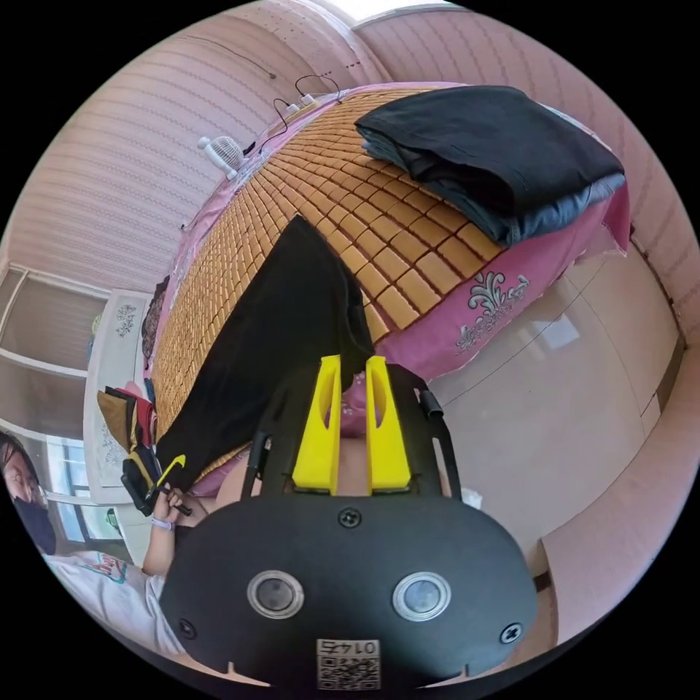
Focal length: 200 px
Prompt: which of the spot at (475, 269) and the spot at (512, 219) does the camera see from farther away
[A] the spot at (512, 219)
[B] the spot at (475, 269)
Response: [B]

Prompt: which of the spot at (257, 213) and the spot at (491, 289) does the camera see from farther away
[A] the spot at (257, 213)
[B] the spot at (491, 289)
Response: [A]

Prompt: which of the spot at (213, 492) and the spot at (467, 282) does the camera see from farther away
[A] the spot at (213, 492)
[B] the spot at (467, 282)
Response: [A]

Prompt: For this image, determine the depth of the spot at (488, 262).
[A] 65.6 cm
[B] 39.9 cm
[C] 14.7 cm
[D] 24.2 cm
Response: [C]

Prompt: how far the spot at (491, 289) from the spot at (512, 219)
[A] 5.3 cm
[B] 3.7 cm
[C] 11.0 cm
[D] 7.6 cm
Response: [D]

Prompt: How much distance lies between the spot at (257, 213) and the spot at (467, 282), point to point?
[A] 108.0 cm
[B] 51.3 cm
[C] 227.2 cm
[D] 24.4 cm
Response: [B]

